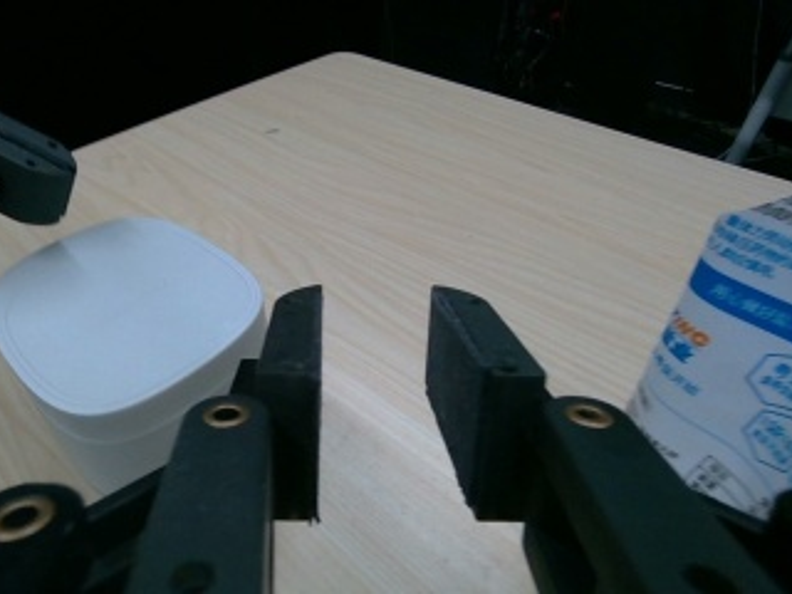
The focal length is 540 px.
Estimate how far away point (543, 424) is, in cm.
7.2
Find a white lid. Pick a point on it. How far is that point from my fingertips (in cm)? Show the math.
Where the fingertips would meet: pixel (373, 327), depth ≈ 11.2 cm
White lid: pixel (117, 313), depth ≈ 16.6 cm
Forward = object depth - fingertip depth = 16.6 - 11.2 = 5.4 cm
Right of the fingertips ≈ -7.4 cm
Down from the fingertips ≈ -0.1 cm
Straight-line distance = sqrt(forward^2 + right^2 + down^2) = sqrt(5.4^2 + (-7.4)^2 + (-0.1)^2) = 9.2 cm
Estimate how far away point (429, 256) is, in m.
0.366
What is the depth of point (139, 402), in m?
0.140
